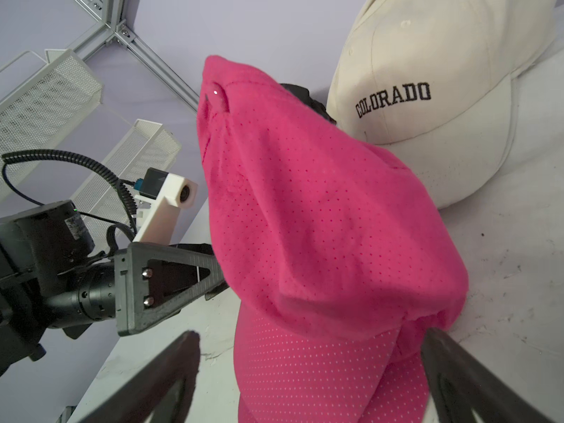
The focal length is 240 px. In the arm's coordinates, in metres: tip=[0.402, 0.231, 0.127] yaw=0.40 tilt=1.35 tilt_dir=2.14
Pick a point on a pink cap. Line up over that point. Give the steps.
Pink cap: pixel (339, 259)
Going straight down, the gripper lands at: (406, 393)
Offset right in the picture ≈ 0.016 m (measured parallel to the ground, though from here the point appears left of the landing spot)
Offset up in the picture ≈ 0.031 m
Picture right, in the arm's axes = (cos(yaw), sin(yaw)) = (cos(0.40), sin(0.40)) = (0.921, 0.389)
Picture up, in the arm's axes = (-sin(yaw), cos(yaw)) = (-0.389, 0.921)
Move = offset right * picture right + offset up * picture up = 0.016 * (0.921, 0.389) + 0.031 * (-0.389, 0.921) = (0.003, 0.035) m
Goal = tip + move = (0.402, 0.231) + (0.003, 0.035) = (0.405, 0.266) m
Length of the move = sqrt(0.003^2 + 0.035^2) = 0.035 m
Lined up already (within 0.02 m)? 0.035 >= 0.02, so no
